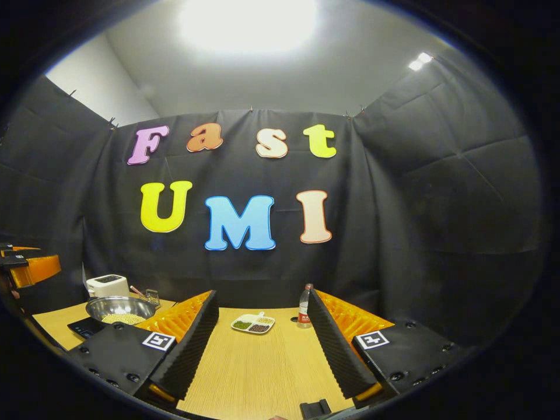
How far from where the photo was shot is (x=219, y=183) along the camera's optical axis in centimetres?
97.7

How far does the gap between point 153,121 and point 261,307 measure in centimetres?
162.3

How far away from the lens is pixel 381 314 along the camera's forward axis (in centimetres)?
70.4

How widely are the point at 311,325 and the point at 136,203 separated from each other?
3.816ft

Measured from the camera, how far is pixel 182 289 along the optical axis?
2.710ft

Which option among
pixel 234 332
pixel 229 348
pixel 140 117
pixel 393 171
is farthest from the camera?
pixel 140 117

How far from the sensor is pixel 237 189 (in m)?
0.976

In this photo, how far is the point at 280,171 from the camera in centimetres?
102.6

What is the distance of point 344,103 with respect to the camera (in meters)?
2.171

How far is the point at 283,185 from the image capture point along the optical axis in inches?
39.60

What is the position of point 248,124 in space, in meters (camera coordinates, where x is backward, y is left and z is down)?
(-1.113, 0.199, -0.647)

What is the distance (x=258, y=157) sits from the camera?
3.408 feet

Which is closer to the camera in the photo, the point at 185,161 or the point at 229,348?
the point at 229,348

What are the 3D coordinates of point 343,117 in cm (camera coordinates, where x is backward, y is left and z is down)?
(-121.7, -50.4, -80.0)

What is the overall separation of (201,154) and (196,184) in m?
0.224

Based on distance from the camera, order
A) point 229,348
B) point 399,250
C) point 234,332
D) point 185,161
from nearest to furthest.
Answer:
point 229,348 < point 234,332 < point 399,250 < point 185,161

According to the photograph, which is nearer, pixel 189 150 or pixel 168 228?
pixel 168 228

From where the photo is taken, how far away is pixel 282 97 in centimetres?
219.0

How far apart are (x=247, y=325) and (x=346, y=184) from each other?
37.86 inches

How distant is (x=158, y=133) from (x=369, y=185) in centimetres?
143.2

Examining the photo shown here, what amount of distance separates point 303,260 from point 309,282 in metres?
0.137

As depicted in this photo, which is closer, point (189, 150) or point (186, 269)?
point (186, 269)

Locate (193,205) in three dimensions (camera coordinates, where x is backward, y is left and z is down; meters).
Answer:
(-0.933, 0.466, -0.029)
